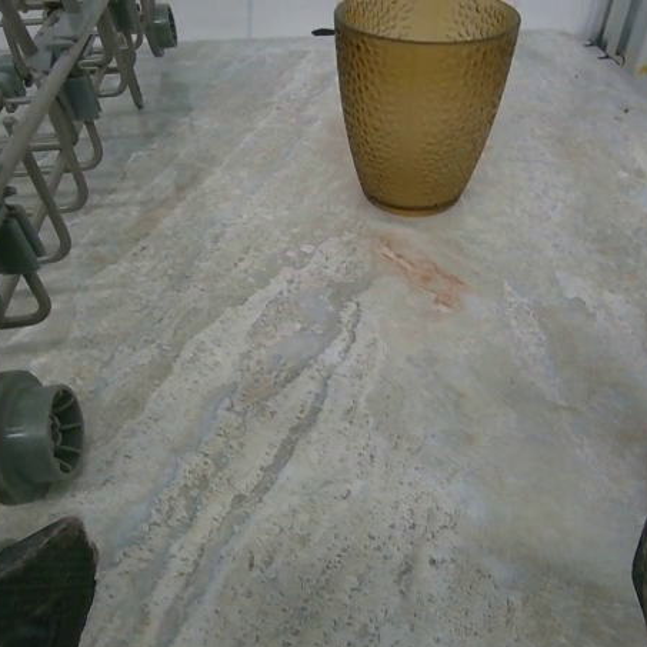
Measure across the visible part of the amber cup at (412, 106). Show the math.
Real size ≈ 6.4 cm
Edges: (342, 106), (499, 106)
Apparent size = 499 - 342 = 157 px
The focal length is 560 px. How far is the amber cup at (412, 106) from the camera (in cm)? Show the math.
Depth = focal length * real size / apparent size = 560 * 6.4 / 157 = 22.8 cm
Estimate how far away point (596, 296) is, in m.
0.222
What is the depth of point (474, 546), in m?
0.150
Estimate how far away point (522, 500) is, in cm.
16.0
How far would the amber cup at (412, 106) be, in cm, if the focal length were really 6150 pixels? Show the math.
Depth = focal length * real size / apparent size = 6150 * 6.4 / 157 = 250.7 cm
